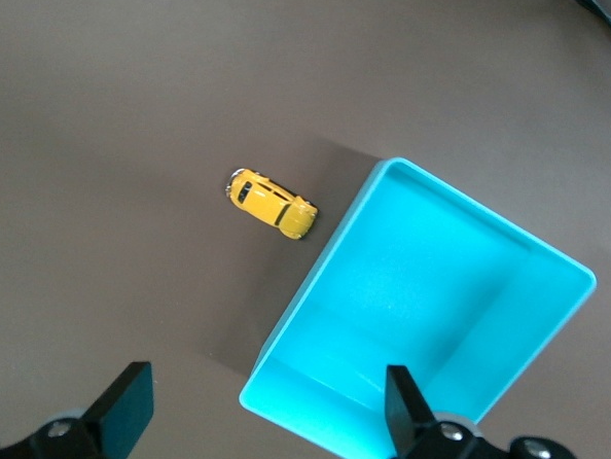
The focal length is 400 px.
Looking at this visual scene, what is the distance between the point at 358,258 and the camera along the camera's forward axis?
0.496 metres

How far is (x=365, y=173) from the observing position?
1.545ft

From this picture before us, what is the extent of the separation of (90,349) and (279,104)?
0.421 meters

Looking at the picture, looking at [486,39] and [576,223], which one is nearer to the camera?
[486,39]

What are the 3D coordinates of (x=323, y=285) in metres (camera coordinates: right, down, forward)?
(0.023, 0.071, 0.508)

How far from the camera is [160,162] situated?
1.564 feet

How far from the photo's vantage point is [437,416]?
480mm

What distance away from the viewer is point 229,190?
47.3 centimetres

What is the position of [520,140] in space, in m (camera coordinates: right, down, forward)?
(0.245, -0.101, 0.454)

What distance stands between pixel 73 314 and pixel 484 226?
1.792 feet

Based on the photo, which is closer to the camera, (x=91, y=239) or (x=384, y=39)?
(x=384, y=39)

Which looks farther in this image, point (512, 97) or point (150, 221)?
point (150, 221)

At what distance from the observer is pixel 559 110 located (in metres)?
0.444

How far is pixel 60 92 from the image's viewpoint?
1.509 ft

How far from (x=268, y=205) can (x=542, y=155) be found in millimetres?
318

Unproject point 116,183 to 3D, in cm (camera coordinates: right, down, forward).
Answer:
(-23.3, -5.6, 48.5)

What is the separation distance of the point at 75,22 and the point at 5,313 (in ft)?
1.294

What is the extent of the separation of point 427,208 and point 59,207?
18.03 inches

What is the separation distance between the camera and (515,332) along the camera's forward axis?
430mm

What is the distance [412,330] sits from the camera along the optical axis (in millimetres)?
515

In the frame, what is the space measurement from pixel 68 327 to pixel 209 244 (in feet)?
0.784
